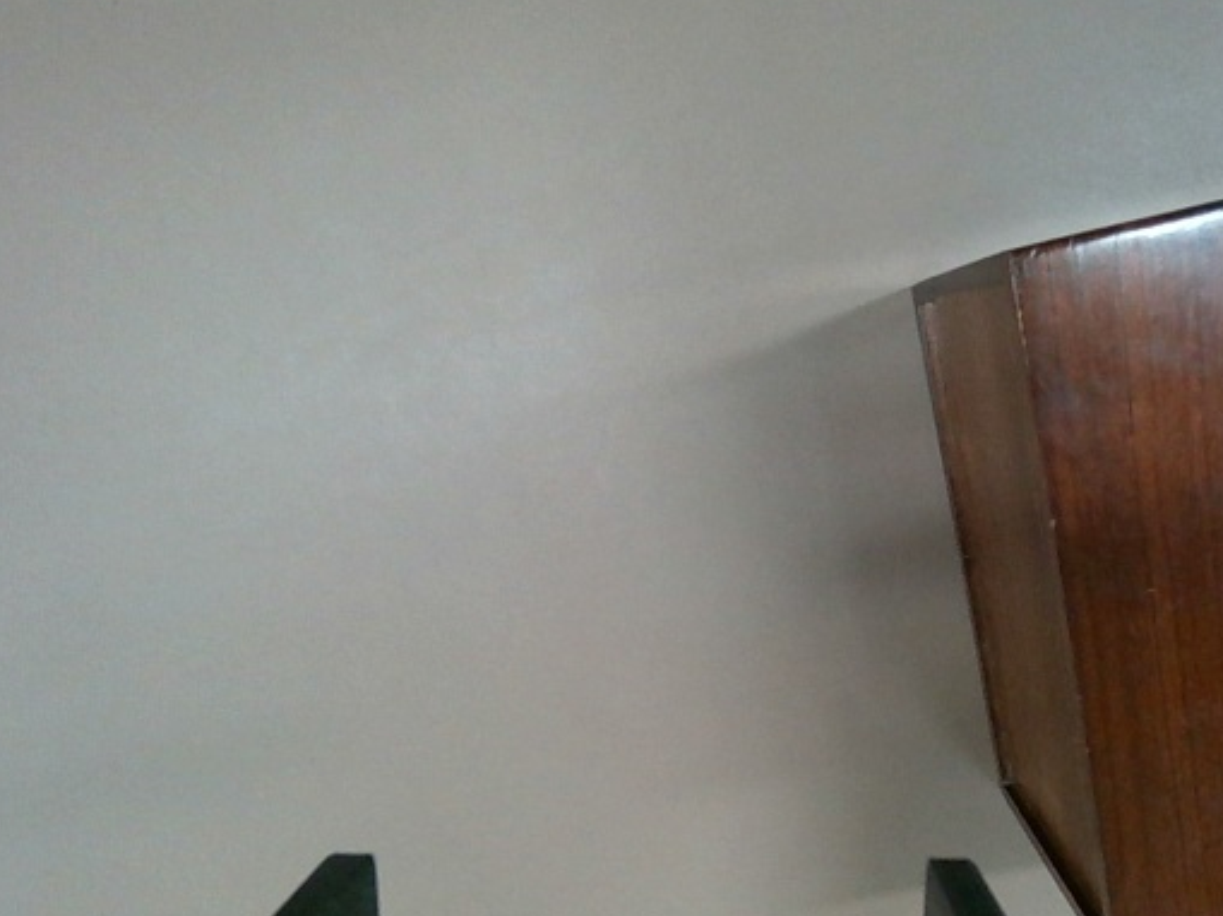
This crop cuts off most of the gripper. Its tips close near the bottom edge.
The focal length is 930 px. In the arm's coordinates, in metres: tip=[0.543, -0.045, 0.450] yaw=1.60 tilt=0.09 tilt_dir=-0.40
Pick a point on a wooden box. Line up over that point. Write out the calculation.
Wooden box: at (1207, 407)
Spot straight below the gripper: (720, 530)
Gap right in the picture ≈ 0.206 m
Gap up in the picture ≈ 0.079 m
Picture right, in the arm's axes = (cos(yaw), sin(yaw)) = (cos(1.60), sin(1.60)) = (-0.029, 1.000)
Picture up, in the arm's axes = (-sin(yaw), cos(yaw)) = (-1.000, -0.029)
Move = gap right × picture right + gap up × picture up = 0.206 × (-0.029, 1.000) + 0.079 × (-1.000, -0.029) = (-0.085, 0.204) m
Target = tip + move = (0.543, -0.045) + (-0.085, 0.204) = (0.458, 0.159) m
Length of the move = √((-0.085)² + 0.204²) = 0.221 m
Lined up to begin with (within 0.02 m)? 0.221 ≥ 0.02, so no
